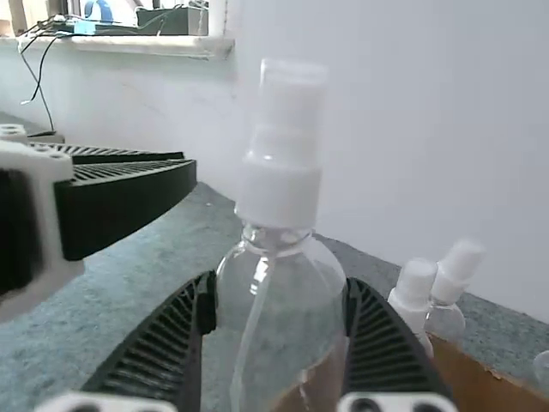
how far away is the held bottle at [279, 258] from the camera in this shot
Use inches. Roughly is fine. 4 inches.
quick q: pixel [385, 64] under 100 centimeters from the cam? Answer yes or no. Yes.
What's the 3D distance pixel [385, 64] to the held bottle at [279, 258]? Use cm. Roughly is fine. 41 centimeters.
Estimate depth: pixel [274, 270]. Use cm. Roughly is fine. 11 centimeters.
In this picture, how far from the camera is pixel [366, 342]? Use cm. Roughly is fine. 10 centimeters.
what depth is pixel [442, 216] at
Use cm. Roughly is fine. 46 centimeters.
